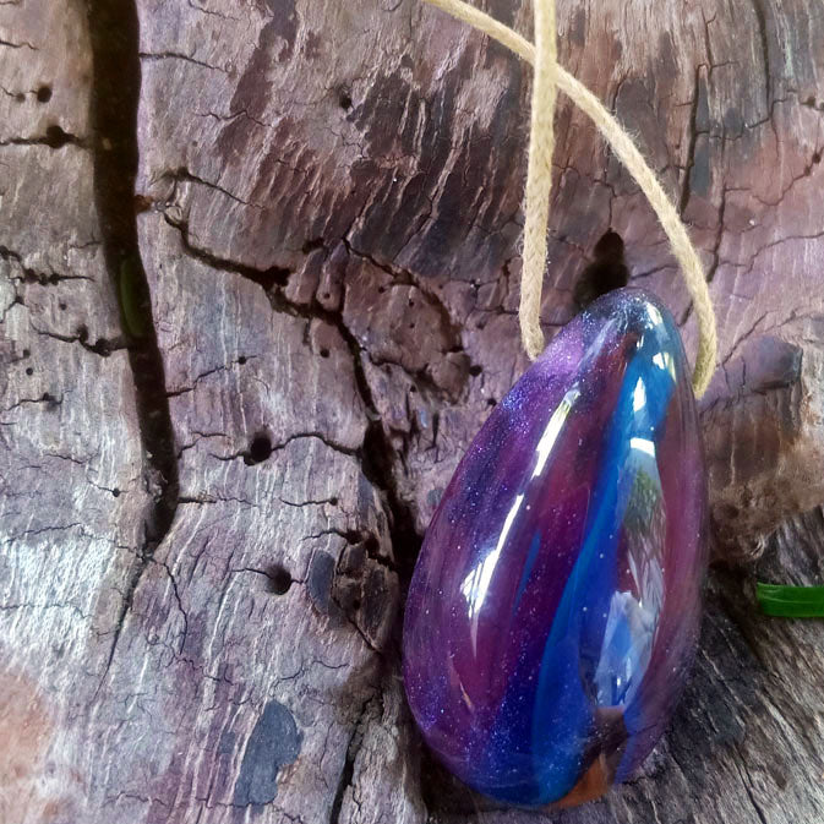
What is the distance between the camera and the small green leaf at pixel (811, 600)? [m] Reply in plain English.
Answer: About 0.109 m.
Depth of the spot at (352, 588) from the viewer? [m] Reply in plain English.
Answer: Close to 0.102 m.
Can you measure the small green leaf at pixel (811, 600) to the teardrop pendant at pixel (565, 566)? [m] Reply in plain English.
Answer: Around 0.028 m, point to point.
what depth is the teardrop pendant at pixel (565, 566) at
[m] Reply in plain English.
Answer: That's 0.093 m.
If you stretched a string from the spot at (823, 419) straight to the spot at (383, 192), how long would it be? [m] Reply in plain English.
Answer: About 0.045 m apart.
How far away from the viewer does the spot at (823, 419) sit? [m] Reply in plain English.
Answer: Roughly 0.103 m.
